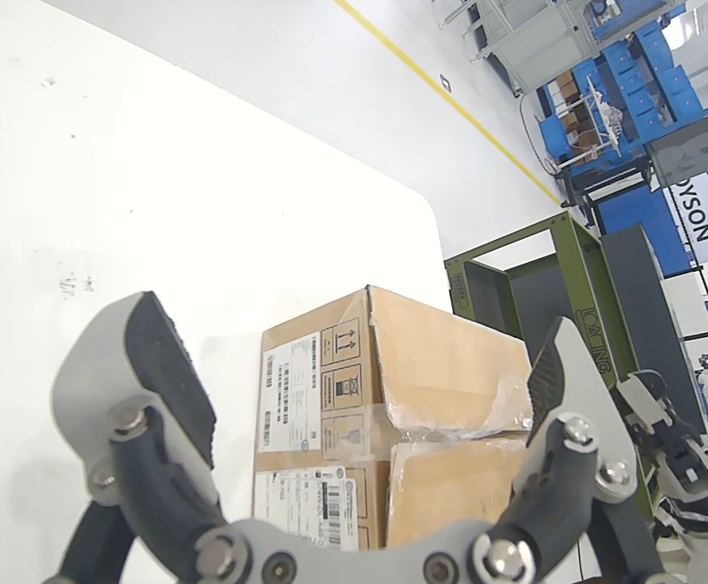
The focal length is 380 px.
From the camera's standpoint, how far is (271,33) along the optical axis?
1621mm

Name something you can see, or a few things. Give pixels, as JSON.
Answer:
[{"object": "green cart", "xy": [554, 277]}]

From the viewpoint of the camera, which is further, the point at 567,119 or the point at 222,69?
the point at 567,119

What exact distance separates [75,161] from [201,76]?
1156 millimetres

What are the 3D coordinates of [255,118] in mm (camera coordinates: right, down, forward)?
(-130, -229, 508)

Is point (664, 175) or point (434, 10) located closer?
point (434, 10)

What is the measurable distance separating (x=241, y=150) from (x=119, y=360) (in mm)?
451

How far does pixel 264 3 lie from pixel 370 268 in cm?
165.7

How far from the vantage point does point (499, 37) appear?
3.56 meters

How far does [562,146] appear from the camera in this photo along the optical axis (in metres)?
4.46

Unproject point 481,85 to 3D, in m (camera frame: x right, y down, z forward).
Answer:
(1.202, -1.943, 3.555)

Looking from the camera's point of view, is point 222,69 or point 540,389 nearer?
point 540,389

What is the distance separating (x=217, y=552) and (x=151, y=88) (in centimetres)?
48.3

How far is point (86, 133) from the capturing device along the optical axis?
0.35 m

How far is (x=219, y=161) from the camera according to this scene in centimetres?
45.0

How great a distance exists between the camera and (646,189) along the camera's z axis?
447.3cm

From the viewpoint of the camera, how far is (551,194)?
4259 mm

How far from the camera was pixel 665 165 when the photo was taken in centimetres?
402.0
